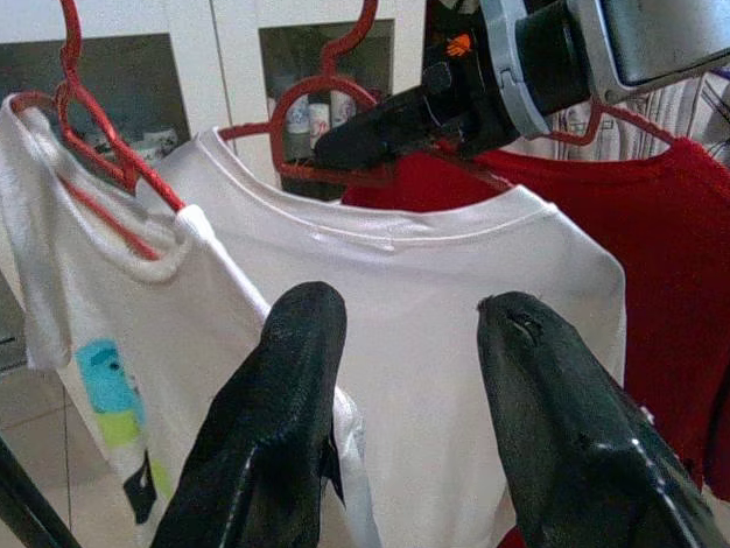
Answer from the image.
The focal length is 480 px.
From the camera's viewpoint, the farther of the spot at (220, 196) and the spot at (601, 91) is the spot at (220, 196).
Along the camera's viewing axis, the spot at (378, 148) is 253 mm out.
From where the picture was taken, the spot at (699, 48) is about 165 mm away.
